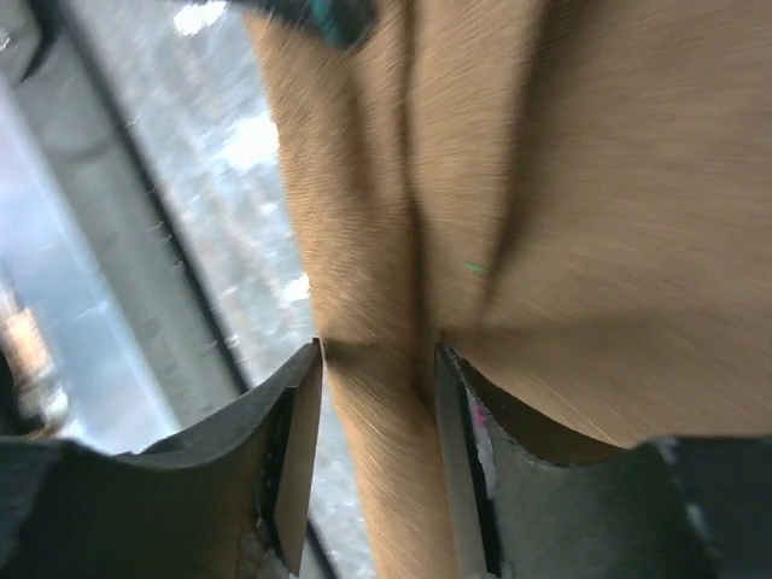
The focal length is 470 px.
The lateral shift required before the jaws line up with the brown cloth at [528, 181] is 40mm right.
Along where the gripper points, the separation between its tips and the brown cloth is 19mm.
